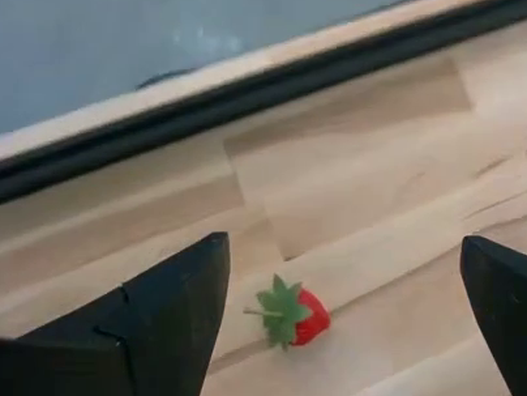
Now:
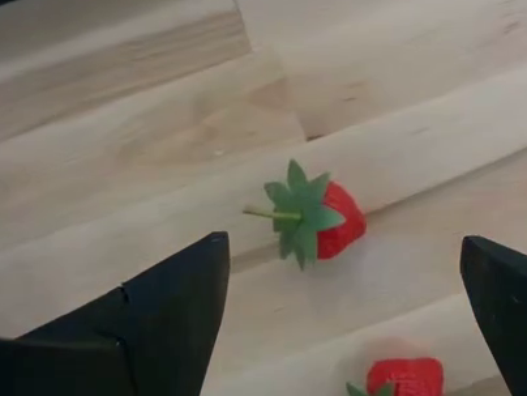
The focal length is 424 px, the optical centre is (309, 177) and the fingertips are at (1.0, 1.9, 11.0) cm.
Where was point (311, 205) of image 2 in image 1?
[290, 305]
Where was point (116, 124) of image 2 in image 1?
[148, 256]
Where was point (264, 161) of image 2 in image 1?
[255, 276]
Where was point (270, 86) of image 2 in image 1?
[257, 225]
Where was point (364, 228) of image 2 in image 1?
[329, 322]
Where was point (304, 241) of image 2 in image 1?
[286, 331]
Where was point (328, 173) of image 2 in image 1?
[301, 282]
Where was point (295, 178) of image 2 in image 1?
[278, 287]
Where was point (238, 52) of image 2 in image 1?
[235, 203]
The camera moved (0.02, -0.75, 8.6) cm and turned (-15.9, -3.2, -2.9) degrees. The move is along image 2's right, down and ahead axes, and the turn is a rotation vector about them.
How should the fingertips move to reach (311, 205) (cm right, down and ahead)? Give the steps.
Match in image 1: (290, 305)
Lens distortion: small
Without the rotation = (290, 305) rotated by (15.9, 3.2, 2.9) degrees = (311, 183)
Shift in y = 183 - 205 = -22 px
Pixels from centre = 183 - 177 = 6 px
Depth = (focal length * move down - pixels from centre * move ahead) / shift = (424 * (-0.75) - 6 * 8.6) / (-22) = (-318 - 51.6) / (-22) = -369.6 / (-22) = 16.8 cm
Right of the camera = (x - centre x) * depth / focal length = (311 - 309) * 16.8 / 424 = 0.1 cm
Down from the camera = (y - centre y) * depth / focal length = (205 - 177) * 16.8 / 424 = 1.1 cm
From the fingertips = (right, down, depth) - fingertips = (0.1, 1.1, 16.8) - (1.0, 1.9, 11.0) = (-0.9, -0.8, 5.8) cm
Would closing now pinch that exact spot? no
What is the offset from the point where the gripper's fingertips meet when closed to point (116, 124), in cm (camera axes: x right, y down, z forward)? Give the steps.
Match in image 1: (148, 256)
Lens distortion: small
Without the rotation = (148, 256) rotated by (15.9, 3.2, 2.9) degrees = (175, 130)
Shift in x = 175 - 116 = 59 px
Pixels from centre = 175 - 309 = -134 px
Depth = (focal length * move right - pixels from centre * move ahead) / shift = (424 * 0.02 - (-134) * 8.6) / 59 = (8.48 - (-1152.4)) / 59 = 1160.88 / 59 = 19.7 cm
Right of the camera = (x - centre x) * depth / focal length = (116 - 309) * 19.7 / 424 = -9.0 cm
Down from the camera = (y - centre y) * depth / focal length = (124 - 177) * 19.7 / 424 = -2.5 cm
From the fingertips = (right, down, depth) - fingertips = (-9.0, -2.5, 19.7) - (1.0, 1.9, 11.0) = (-10.0, -4.4, 8.7) cm
Would closing now pinch that exact spot? no
